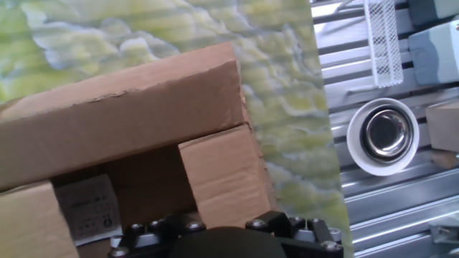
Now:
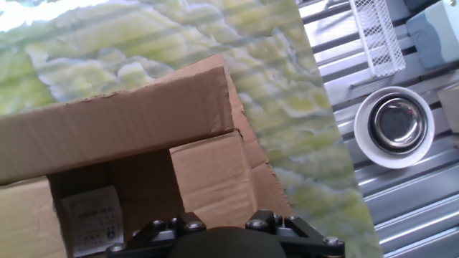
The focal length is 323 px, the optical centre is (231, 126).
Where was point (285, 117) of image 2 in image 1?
[283, 114]
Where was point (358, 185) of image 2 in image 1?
[341, 187]
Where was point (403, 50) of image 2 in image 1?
[402, 64]
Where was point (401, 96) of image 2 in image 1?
[394, 108]
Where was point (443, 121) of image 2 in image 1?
[425, 136]
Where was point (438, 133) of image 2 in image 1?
[419, 147]
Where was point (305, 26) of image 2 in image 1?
[314, 26]
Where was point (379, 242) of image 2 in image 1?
[352, 242]
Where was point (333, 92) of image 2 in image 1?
[331, 95]
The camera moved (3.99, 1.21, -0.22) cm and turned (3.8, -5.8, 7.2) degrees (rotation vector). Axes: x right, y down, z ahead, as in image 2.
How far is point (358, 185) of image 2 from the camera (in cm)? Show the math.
Same point in image 1: (341, 187)
Lens distortion: small
With the camera's turn undone = (341, 187) rotated by (-3.8, 5.8, -7.2) degrees = (389, 195)
Shift in x = 389 − 358 = 31 px
Pixels from centre = 389 − 231 = 158 px
Depth = (focal length × move right − pixels from centre × move ahead) / shift = (323 × 3.99 − 158 × (-0.22)) / 31 = (1288.77 − (-34.76)) / 31 = 1323.53 / 31 = 42.7 cm
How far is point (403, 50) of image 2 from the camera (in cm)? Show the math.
Same point in image 1: (402, 64)
Lens distortion: small
With the camera's turn undone = (402, 64) rotated by (-3.8, 5.8, -7.2) degrees = (435, 59)
Shift in x = 435 − 403 = 32 px
Pixels from centre = 435 − 231 = 204 px
Depth = (focal length × move right − pixels from centre × move ahead) / shift = (323 × 3.99 − 204 × (-0.22)) / 32 = (1288.77 − (-44.88)) / 32 = 1333.65 / 32 = 41.7 cm
